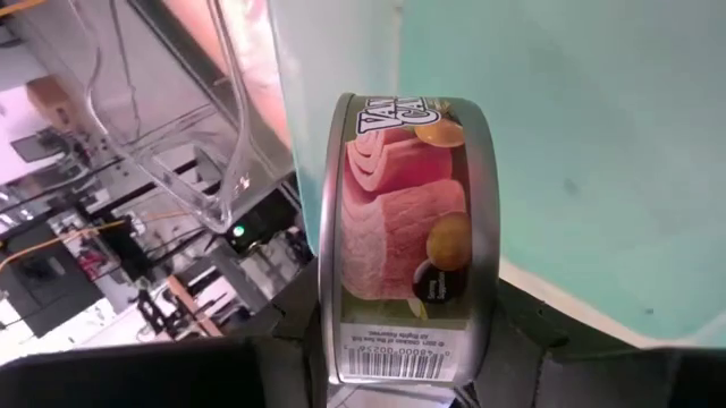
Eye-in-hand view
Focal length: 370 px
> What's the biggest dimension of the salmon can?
I'd put the salmon can at 0.068 m.
